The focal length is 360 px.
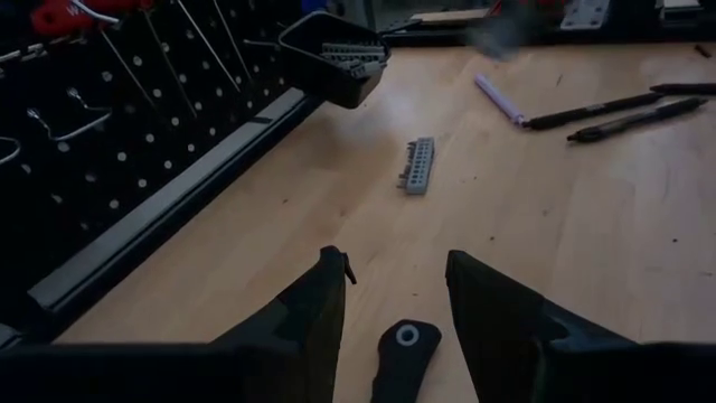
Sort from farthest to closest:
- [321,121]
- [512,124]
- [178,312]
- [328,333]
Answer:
1. [321,121]
2. [512,124]
3. [178,312]
4. [328,333]

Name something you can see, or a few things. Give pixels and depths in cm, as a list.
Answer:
- black handle (403, 357): 22.4 cm

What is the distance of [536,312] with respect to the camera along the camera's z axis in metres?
0.067

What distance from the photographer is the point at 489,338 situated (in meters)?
0.076

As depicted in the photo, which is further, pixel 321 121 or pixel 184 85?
pixel 321 121

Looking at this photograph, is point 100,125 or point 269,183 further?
point 269,183

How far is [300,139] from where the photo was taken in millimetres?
477

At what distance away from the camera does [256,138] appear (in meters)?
0.459

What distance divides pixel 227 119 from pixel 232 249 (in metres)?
0.169

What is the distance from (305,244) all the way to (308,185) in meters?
0.089

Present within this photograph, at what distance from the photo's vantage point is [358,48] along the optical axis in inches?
16.89

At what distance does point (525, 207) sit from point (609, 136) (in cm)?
13.2

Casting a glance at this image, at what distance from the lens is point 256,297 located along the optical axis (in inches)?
11.55

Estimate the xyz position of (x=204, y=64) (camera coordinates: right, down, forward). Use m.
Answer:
(-0.169, -0.152, 0.390)

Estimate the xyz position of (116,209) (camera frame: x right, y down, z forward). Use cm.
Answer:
(-23.3, 0.5, 34.3)

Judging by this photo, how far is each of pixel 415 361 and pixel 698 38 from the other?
1.754 ft

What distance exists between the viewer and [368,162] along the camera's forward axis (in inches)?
15.88

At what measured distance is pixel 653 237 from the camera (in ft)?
0.842
